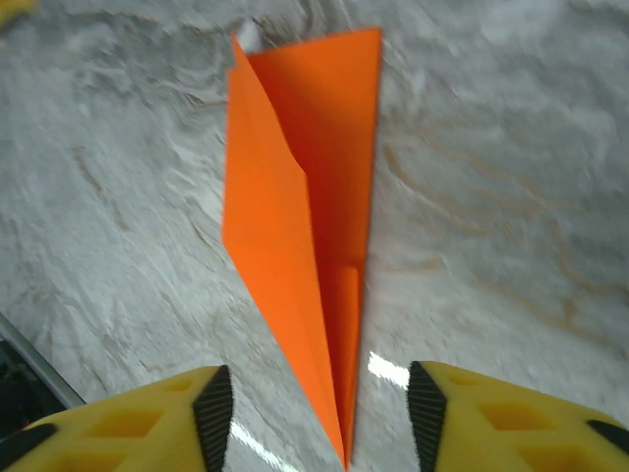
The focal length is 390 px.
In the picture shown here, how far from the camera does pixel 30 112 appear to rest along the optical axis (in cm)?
40.1

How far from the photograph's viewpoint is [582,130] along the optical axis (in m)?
0.118

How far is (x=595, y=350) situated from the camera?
0.117 m

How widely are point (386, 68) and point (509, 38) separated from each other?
4.6cm

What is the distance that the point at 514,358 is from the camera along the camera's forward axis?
0.131m

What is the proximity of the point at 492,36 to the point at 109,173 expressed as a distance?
28.1 cm

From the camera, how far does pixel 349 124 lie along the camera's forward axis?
0.166 metres

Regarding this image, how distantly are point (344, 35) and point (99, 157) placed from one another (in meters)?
0.239

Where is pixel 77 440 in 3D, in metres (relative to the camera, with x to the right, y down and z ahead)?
(-0.038, 0.032, 0.060)

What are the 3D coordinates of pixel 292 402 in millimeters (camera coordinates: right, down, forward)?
(-12, 83, 191)

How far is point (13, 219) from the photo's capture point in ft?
1.459

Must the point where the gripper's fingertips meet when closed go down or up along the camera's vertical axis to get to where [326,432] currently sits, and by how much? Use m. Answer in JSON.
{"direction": "down", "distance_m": 0.056}

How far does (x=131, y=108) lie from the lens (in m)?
0.279

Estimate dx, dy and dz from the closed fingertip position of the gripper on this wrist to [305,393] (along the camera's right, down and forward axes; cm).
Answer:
(-0.6, 4.1, 9.3)

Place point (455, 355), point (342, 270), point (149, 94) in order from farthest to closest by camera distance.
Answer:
point (149, 94) → point (342, 270) → point (455, 355)

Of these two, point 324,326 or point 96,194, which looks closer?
point 324,326

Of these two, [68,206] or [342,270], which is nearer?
[342,270]

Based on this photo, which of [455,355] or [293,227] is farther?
[293,227]

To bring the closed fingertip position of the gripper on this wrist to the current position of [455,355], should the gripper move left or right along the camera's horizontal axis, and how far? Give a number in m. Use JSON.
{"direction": "right", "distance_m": 0.051}

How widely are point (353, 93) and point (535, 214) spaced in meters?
0.087

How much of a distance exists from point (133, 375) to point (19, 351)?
10.04 inches

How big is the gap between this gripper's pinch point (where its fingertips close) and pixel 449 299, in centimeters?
7.1

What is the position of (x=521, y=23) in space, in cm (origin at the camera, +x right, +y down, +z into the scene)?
(6.9, -7.1, 12.7)

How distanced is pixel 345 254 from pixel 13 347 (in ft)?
1.569

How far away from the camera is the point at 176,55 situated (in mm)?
244

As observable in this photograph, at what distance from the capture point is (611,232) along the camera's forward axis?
0.114 metres

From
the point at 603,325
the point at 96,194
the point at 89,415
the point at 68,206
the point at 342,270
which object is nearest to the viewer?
the point at 89,415
